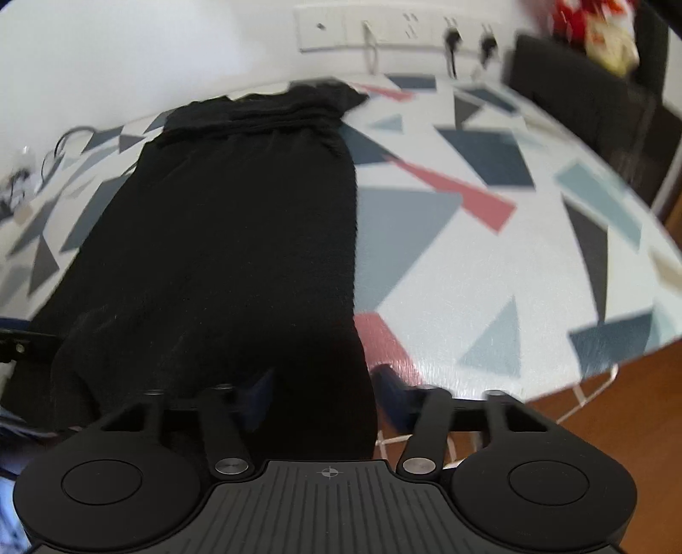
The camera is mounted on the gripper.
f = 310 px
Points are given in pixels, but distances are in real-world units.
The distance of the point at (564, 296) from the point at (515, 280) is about 4.2 cm.
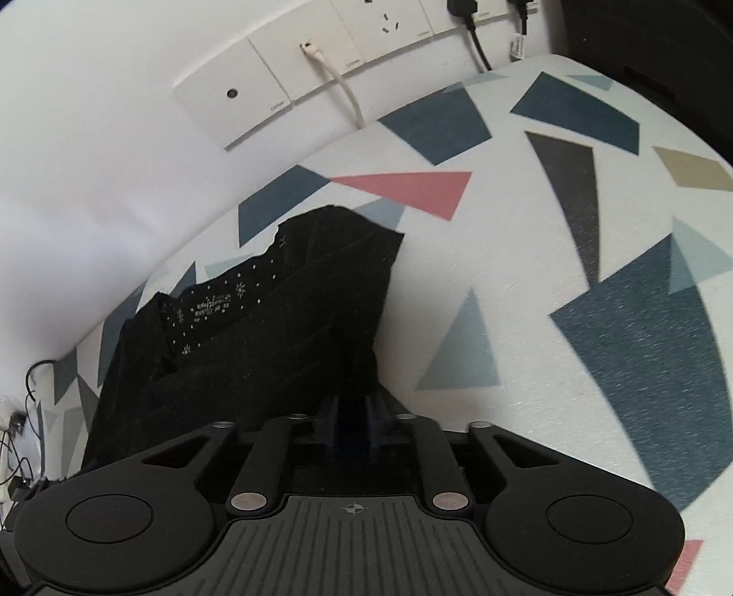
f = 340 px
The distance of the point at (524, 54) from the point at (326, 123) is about 26.8 cm.
